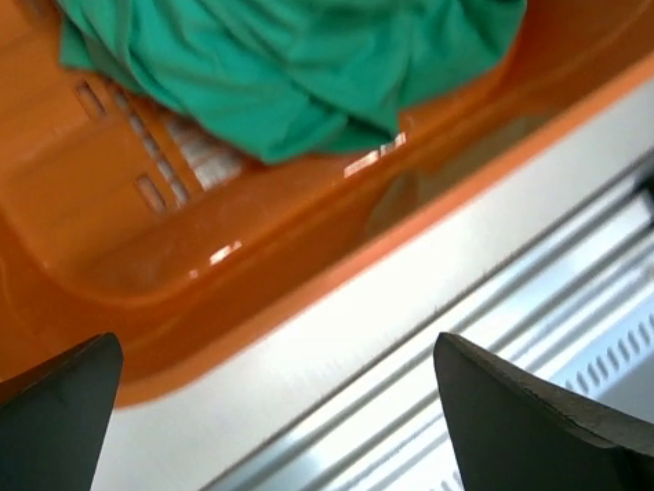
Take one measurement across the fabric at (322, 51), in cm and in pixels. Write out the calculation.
Physical size ≈ 26.6 cm
Edges: (62, 51), (505, 51)
Size in the image = 505 - 62 = 443 px
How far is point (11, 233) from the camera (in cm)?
30.3
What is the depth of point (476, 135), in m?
0.31
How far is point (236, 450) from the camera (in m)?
0.37
